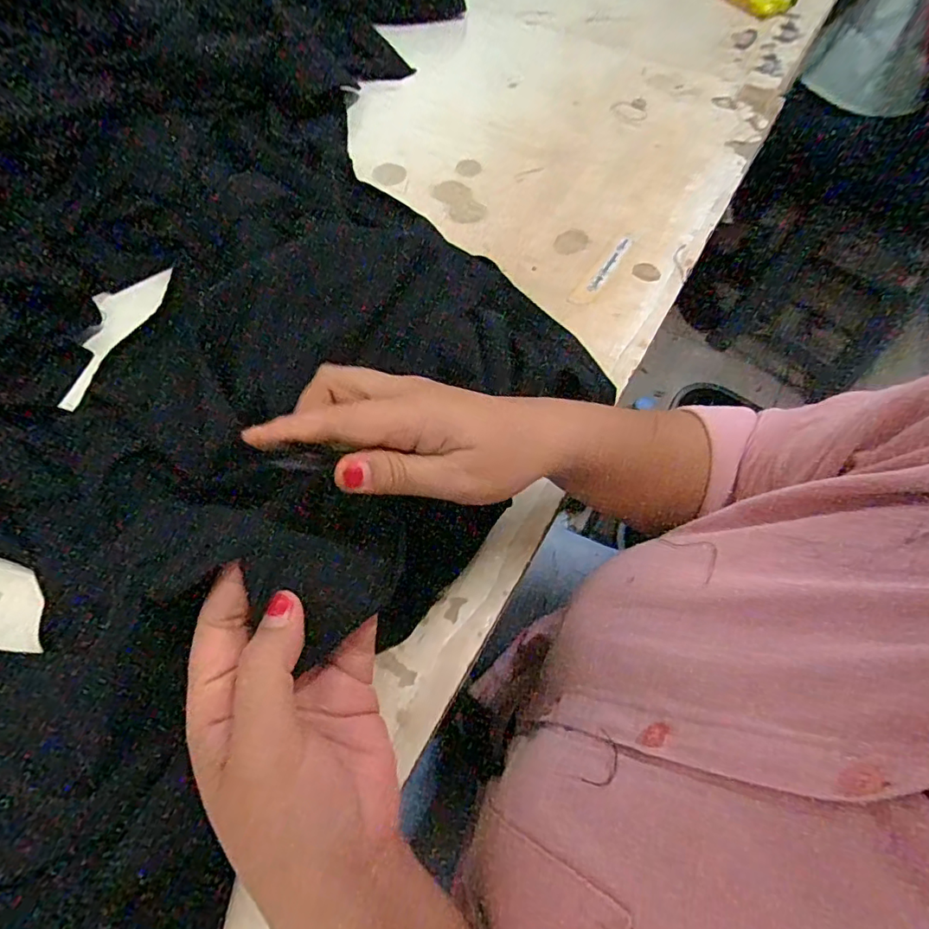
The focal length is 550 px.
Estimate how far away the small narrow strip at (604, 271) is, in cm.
54.5
